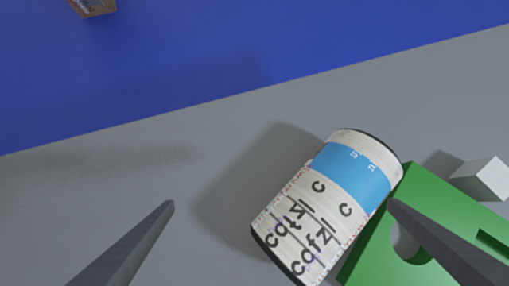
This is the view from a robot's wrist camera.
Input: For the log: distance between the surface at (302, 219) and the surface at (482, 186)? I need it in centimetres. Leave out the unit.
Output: 18.0
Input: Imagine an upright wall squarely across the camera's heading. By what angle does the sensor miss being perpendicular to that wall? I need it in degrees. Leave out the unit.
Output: 15
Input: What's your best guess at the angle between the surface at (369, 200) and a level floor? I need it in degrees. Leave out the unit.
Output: 31
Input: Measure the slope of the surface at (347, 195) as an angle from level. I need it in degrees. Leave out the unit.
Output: 2
